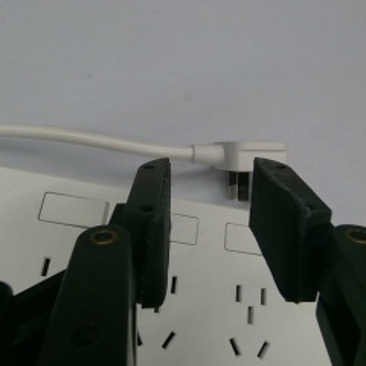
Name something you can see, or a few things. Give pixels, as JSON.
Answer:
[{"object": "white cord", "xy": [19, 133]}]

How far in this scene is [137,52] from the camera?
8.85 inches

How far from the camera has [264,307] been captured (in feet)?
0.513

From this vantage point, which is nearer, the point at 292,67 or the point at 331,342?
the point at 331,342

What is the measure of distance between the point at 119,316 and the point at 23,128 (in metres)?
0.146

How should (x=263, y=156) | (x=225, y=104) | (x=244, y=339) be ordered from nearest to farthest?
(x=244, y=339) < (x=263, y=156) < (x=225, y=104)

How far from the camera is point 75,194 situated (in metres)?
0.157

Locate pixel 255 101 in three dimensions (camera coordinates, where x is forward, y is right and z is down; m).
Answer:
(0.229, 0.050, -0.057)

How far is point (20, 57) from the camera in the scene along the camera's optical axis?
0.676 ft

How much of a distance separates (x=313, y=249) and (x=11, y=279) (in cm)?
12.2

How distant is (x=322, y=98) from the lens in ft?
0.797

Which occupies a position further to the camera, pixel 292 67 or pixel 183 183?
pixel 292 67

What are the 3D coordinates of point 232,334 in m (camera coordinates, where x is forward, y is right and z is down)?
(0.149, 0.023, 0.069)

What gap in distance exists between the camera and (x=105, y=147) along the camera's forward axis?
0.569 ft

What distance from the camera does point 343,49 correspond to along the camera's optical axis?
0.268 meters

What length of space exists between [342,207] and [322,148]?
0.043 meters

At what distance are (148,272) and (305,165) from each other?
0.168m

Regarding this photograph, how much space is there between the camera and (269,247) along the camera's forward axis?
0.097 m
